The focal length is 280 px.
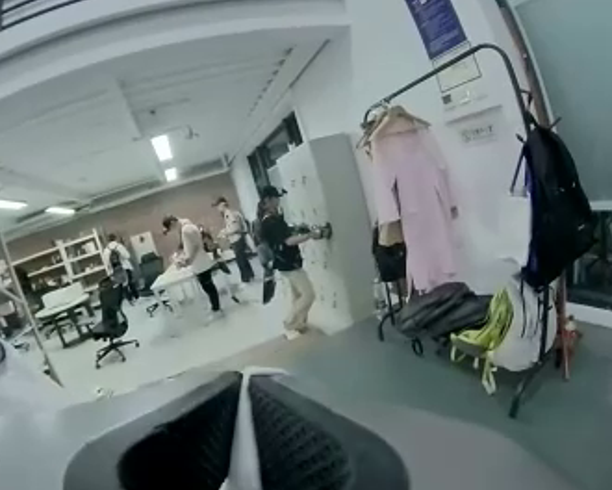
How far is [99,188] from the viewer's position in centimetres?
411.8

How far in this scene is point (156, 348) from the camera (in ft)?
10.697

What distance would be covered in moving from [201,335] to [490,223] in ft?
10.802

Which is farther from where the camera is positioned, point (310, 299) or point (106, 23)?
point (310, 299)

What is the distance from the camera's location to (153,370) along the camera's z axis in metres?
2.708

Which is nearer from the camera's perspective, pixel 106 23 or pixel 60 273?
pixel 106 23

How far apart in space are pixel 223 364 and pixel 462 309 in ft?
6.769

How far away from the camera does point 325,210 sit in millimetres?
2672

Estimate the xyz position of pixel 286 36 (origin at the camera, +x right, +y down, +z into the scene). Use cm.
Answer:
(-9.0, -167.8, 195.4)

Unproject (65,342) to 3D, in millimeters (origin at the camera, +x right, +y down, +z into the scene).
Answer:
(-4250, 1876, 3820)

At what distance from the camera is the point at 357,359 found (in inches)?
77.73

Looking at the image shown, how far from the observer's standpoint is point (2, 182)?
228.9cm

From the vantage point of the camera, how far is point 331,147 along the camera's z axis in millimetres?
2593

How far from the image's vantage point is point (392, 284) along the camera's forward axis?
2.230 meters

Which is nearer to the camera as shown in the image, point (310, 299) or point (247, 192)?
point (310, 299)

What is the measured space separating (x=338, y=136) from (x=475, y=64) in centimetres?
142.2

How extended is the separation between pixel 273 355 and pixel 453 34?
106.16 inches

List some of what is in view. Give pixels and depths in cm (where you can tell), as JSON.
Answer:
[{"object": "black bag", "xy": [551, 208]}, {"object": "cloth", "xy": [238, 451]}, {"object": "yellow-green bag", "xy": [490, 323], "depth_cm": 125.2}]
